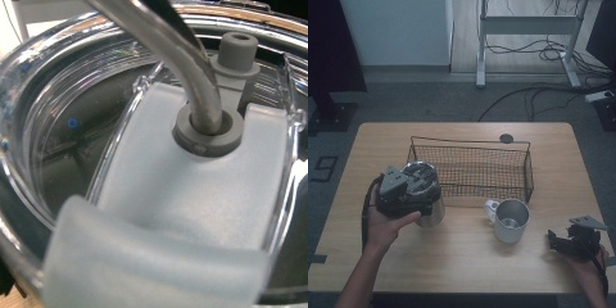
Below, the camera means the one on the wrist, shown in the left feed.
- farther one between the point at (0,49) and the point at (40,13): The point at (0,49).
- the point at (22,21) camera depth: 5.5 feet.
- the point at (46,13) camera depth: 5.7 feet.
